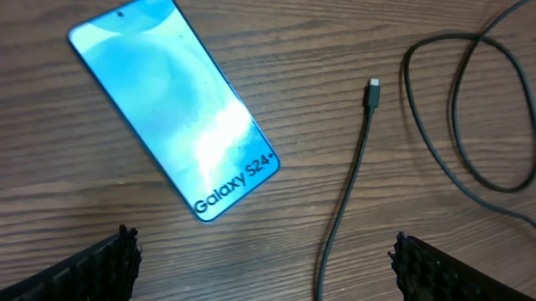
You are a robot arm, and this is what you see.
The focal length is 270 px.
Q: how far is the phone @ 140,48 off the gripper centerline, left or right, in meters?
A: Left by 0.087 m
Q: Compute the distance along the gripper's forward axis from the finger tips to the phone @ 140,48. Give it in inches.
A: 4.9 in
